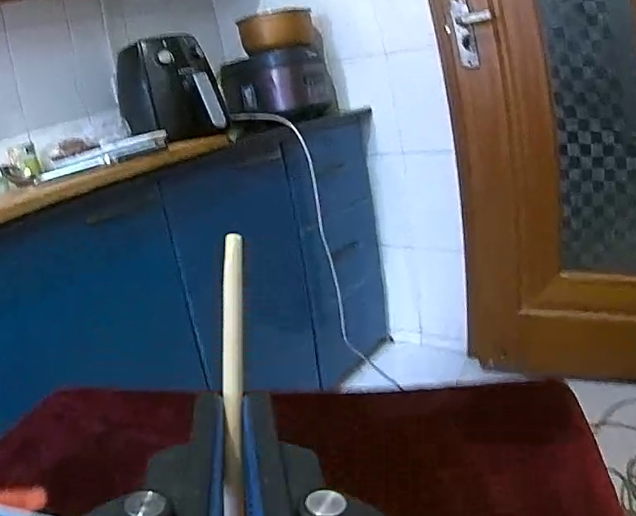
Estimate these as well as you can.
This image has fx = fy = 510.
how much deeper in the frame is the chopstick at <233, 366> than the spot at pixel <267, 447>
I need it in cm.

2.6 centimetres.

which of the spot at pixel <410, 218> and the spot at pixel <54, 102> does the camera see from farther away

The spot at pixel <410, 218>.

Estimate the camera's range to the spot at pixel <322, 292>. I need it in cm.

139.0 centimetres.

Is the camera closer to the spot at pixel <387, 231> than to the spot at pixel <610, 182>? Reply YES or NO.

NO.

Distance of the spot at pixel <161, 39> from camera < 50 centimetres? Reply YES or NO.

NO.

